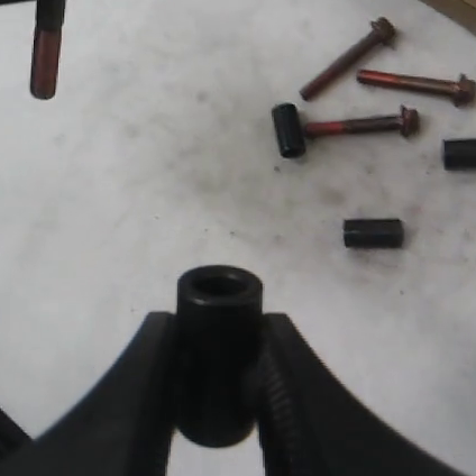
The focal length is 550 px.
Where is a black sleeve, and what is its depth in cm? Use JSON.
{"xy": [217, 354], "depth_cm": 10.6}
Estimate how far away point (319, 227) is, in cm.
36.6
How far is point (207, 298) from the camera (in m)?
0.11
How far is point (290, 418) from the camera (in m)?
0.08
